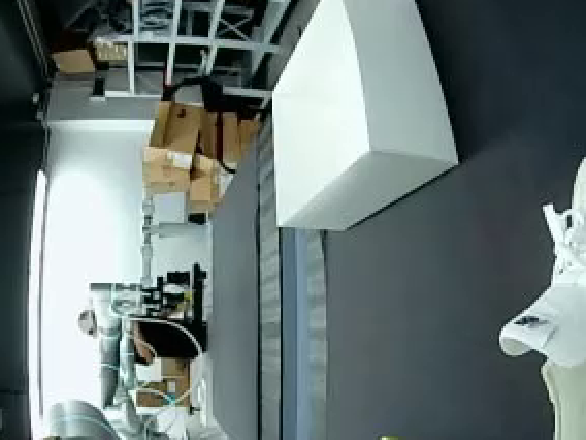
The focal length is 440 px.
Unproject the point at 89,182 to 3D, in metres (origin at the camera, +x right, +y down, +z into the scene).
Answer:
(-2.304, -0.485, 4.592)

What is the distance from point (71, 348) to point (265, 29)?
3.887m

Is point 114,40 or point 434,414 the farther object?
point 114,40

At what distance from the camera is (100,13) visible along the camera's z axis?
3193 millimetres

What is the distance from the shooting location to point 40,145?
4.450m

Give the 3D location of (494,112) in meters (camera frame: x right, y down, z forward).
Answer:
(0.251, -0.139, 0.488)

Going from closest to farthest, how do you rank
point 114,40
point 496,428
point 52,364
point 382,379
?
1. point 496,428
2. point 382,379
3. point 114,40
4. point 52,364

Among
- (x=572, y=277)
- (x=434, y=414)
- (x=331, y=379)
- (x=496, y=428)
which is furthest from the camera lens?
(x=331, y=379)

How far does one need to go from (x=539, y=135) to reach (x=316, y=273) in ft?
2.230

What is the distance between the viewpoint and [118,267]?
14.363 feet

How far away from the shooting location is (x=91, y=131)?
475.6cm

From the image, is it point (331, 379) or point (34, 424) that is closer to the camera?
point (331, 379)

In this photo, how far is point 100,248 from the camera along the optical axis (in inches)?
173.54

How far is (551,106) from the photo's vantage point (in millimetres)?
397

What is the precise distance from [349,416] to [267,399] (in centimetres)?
64.4

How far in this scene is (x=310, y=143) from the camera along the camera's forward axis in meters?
0.691

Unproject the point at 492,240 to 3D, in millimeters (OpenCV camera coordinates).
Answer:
(243, 17, 490)

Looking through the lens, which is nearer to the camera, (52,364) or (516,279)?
(516,279)

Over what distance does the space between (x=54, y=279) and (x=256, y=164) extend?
12.026 ft

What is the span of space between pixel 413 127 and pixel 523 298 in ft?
0.812

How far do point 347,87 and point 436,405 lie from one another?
0.448 metres

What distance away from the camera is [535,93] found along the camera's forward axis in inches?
16.52

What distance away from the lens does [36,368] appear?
3.896 meters
